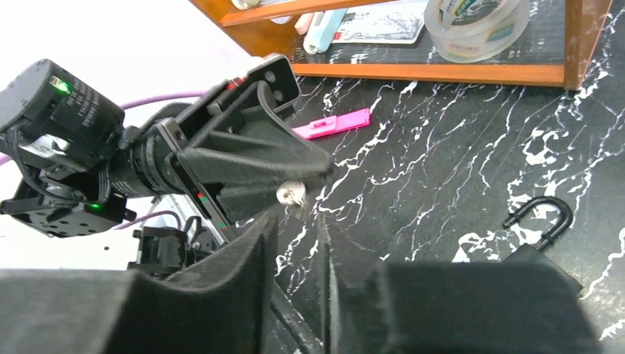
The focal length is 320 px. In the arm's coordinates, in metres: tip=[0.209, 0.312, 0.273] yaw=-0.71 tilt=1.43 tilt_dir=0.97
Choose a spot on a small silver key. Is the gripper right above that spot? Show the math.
Small silver key: at (290, 193)
Going straight down, the gripper lands at: (451, 294)
Error right in the image ≈ -0.011 m
Error up in the image ≈ 0.019 m
Image right, in the arm's axes = (cos(yaw), sin(yaw)) = (cos(-0.71), sin(-0.71)) = (0.758, -0.652)
Image up, in the arm's axes = (-sin(yaw), cos(yaw)) = (0.652, 0.758)
Move = error right · image right + error up · image up = -0.011 · (0.758, -0.652) + 0.019 · (0.652, 0.758) = (0.004, 0.022) m
Target = tip + move = (0.209, 0.312) + (0.004, 0.022) = (0.213, 0.334) m
Length of the move = √(0.004² + 0.022²) = 0.022 m
Lined up (within 0.02 m)? 0.022 ≥ 0.02, so no
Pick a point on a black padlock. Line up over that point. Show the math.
Black padlock: at (532, 255)
Going straight down, the gripper lands at: (451, 294)
Error right in the image ≈ 0.081 m
Error up in the image ≈ 0.022 m
Image right, in the arm's axes = (cos(yaw), sin(yaw)) = (cos(-0.71), sin(-0.71)) = (0.758, -0.652)
Image up, in the arm's axes = (-sin(yaw), cos(yaw)) = (0.652, 0.758)
Move = error right · image right + error up · image up = 0.081 · (0.758, -0.652) + 0.022 · (0.652, 0.758) = (0.076, -0.036) m
Target = tip + move = (0.209, 0.312) + (0.076, -0.036) = (0.285, 0.276) m
Length of the move = √(0.076² + (-0.036)²) = 0.084 m
Lined up to begin with (within 0.02 m)? 0.084 ≥ 0.02, so no
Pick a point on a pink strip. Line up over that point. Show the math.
Pink strip: at (331, 123)
Going straight down, the gripper lands at: (451, 294)
Error right in the image ≈ -0.118 m
Error up in the image ≈ 0.265 m
Image right, in the arm's axes = (cos(yaw), sin(yaw)) = (cos(-0.71), sin(-0.71)) = (0.758, -0.652)
Image up, in the arm's axes = (-sin(yaw), cos(yaw)) = (0.652, 0.758)
Move = error right · image right + error up · image up = -0.118 · (0.758, -0.652) + 0.265 · (0.652, 0.758) = (0.083, 0.278) m
Target = tip + move = (0.209, 0.312) + (0.083, 0.278) = (0.292, 0.590) m
Length of the move = √(0.083² + 0.278²) = 0.290 m
Lined up to begin with (within 0.02 m)? 0.290 ≥ 0.02, so no
